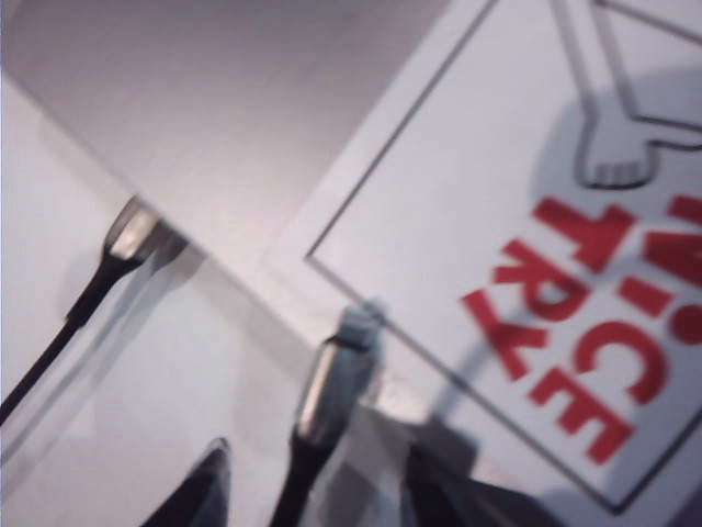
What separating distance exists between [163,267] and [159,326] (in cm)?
1.8

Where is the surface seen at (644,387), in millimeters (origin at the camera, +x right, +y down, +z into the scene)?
(48, 21, 85)

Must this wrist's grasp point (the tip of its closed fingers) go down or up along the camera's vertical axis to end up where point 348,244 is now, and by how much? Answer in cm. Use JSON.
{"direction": "up", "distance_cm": 4.2}

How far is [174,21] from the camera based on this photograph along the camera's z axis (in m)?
0.139

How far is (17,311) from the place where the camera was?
16.8 cm

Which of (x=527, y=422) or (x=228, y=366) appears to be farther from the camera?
(x=228, y=366)

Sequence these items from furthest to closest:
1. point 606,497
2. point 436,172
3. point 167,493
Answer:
point 167,493 > point 436,172 > point 606,497

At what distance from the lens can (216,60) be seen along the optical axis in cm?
13.2

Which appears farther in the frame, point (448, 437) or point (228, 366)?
point (228, 366)

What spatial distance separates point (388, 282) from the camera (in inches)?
4.11

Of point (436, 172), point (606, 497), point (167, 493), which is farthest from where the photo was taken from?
point (167, 493)

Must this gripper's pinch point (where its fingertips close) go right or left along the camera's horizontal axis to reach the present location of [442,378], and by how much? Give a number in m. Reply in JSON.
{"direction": "right", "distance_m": 0.025}

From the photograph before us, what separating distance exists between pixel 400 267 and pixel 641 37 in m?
0.064

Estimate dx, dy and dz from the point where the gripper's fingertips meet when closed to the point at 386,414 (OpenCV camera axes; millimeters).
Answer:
(14, -8, 5)

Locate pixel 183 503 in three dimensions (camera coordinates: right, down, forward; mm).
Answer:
(-28, 38, 80)

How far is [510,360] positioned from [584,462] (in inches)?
0.81

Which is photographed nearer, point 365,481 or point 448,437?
point 448,437

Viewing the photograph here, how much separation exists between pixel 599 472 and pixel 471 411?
0.076 feet

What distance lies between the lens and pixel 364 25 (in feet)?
0.388

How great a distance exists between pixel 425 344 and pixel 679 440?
0.045 metres

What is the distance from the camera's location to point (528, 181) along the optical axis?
0.324 ft

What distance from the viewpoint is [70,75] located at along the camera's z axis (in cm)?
15.0

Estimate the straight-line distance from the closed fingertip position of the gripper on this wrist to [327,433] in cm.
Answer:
0.6

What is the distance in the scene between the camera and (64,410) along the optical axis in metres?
0.153

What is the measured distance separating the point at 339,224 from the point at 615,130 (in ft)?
0.190

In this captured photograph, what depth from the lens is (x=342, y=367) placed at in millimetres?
99

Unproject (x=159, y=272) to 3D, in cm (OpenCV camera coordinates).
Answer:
(-6.1, 0.2, 15.1)
